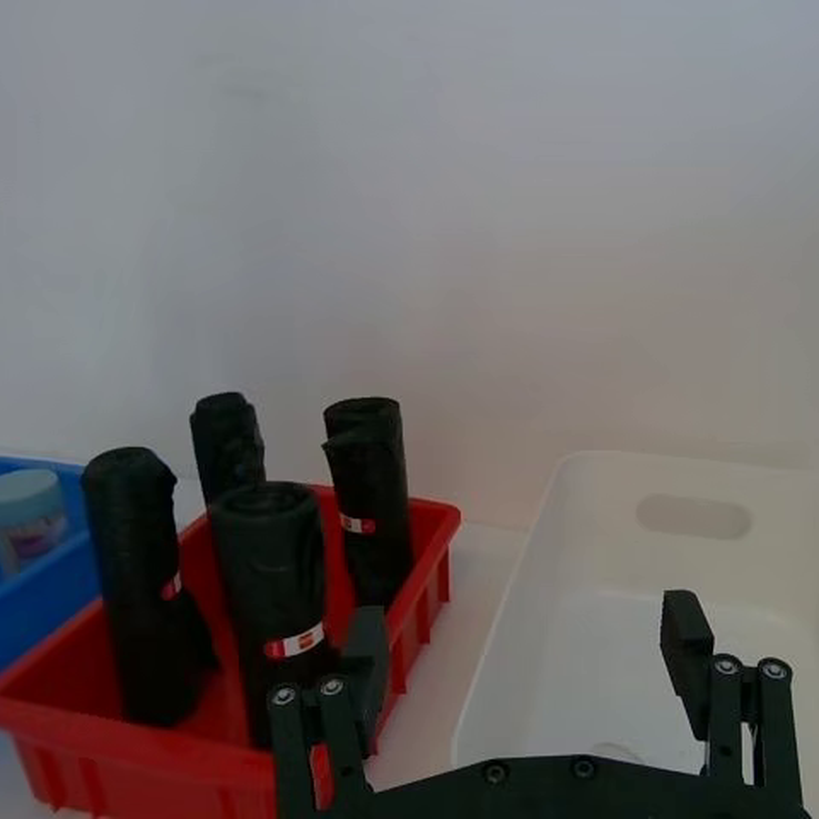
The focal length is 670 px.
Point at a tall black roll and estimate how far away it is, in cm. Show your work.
Position in the image: (365, 451)
Edges: (338, 505), (406, 499)
Apparent span = sqrt((406 - 338)^2 + (505 - 499)^2) = 68 px
Real span: about 4.2 cm
Depth = focal length * real span / apparent span = 670 * 4.2 / 68 = 41.4 cm
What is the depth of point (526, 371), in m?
0.540
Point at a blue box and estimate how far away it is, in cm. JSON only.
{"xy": [12, 613], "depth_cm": 39.3}
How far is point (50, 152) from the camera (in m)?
0.572
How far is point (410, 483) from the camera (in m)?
0.608
